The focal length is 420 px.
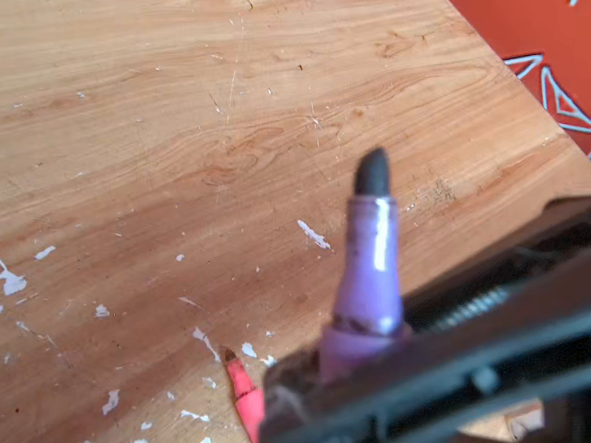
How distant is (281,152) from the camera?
0.324m

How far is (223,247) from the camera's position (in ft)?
0.882

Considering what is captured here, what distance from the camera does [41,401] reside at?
199mm

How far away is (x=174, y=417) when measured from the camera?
0.211 meters

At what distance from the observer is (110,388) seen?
0.686ft

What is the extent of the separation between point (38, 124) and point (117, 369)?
0.153 meters

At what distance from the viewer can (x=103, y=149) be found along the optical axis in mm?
278

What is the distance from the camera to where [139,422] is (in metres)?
0.205

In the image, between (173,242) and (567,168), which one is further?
(567,168)

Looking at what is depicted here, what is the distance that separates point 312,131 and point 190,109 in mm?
95

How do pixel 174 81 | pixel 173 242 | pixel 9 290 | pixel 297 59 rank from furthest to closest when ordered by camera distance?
pixel 297 59, pixel 174 81, pixel 173 242, pixel 9 290

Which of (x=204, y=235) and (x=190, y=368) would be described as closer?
(x=190, y=368)

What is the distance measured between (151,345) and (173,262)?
4.8cm

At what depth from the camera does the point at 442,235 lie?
0.335 m

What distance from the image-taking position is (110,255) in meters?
0.244

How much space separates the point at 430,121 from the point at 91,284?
0.321 metres

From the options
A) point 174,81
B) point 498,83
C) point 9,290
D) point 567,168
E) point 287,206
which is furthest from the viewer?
point 498,83

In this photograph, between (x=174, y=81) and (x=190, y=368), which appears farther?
(x=174, y=81)

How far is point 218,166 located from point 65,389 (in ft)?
0.516

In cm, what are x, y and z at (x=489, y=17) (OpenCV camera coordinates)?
(27.5, -26.6, 59.6)

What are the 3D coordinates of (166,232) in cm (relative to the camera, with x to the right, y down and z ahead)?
(-7.7, 0.7, 26.2)

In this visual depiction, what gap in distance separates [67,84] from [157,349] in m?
0.180

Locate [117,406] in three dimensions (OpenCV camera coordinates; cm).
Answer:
(-8.7, 8.5, 20.6)
